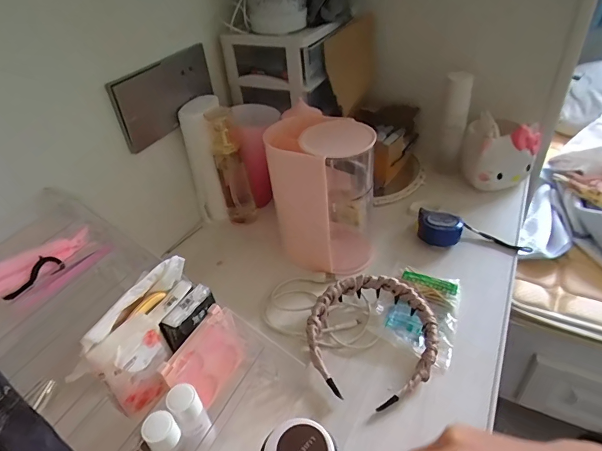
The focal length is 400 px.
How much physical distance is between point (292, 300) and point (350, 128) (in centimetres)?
22.3

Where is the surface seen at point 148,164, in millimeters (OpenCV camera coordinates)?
(-224, -90, 587)

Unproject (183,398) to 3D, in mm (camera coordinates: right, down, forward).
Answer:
(-89, 131, 302)

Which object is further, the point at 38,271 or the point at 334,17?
the point at 334,17

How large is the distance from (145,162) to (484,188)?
53.2 cm

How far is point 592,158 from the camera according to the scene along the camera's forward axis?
1.133 m

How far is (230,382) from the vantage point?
419 mm

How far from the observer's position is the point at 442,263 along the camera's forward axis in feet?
1.691

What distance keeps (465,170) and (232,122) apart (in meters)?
0.408

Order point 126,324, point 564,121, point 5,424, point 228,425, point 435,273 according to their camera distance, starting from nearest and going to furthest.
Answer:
1. point 5,424
2. point 126,324
3. point 228,425
4. point 435,273
5. point 564,121

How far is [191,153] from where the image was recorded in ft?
1.882

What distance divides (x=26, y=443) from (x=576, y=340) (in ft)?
3.272

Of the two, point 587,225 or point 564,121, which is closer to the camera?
point 587,225

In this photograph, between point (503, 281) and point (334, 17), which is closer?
point (503, 281)

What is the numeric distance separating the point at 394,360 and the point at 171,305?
9.21 inches

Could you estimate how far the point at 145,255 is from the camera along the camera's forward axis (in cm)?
39.5

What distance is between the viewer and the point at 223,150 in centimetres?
55.7

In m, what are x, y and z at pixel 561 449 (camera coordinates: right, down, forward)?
(0.189, 0.163, 0.290)

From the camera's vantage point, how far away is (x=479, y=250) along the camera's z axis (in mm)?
537

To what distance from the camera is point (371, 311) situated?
1.558 ft

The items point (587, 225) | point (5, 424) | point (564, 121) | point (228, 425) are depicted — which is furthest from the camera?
point (564, 121)

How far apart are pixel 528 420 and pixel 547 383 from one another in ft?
0.524

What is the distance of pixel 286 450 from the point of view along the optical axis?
0.297 meters
